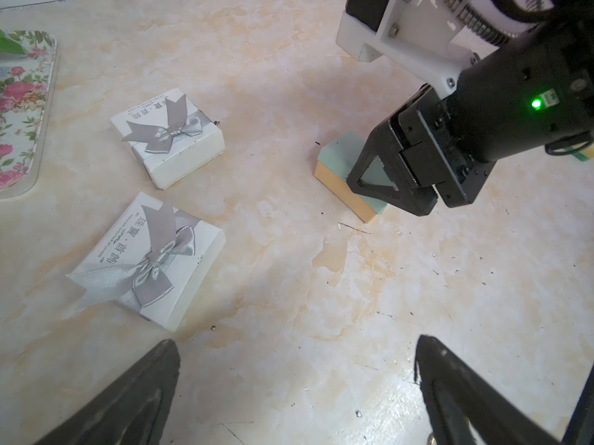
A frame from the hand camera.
camera range to pixel (227, 66) - 33.2 cm
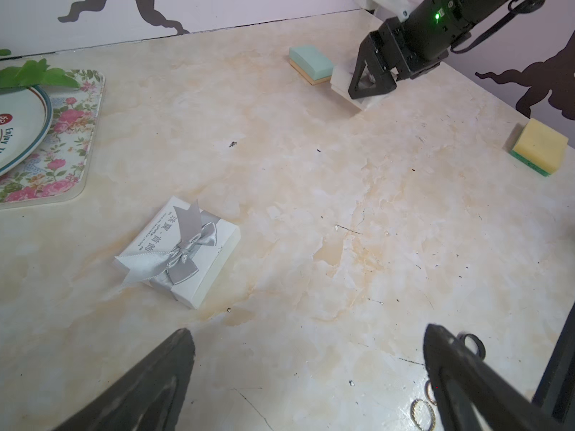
camera range to pixel (323, 207) - 30.2 cm
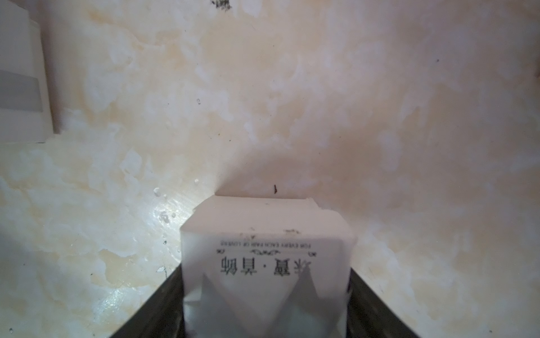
camera range to pixel (447, 219) - 13.0 cm
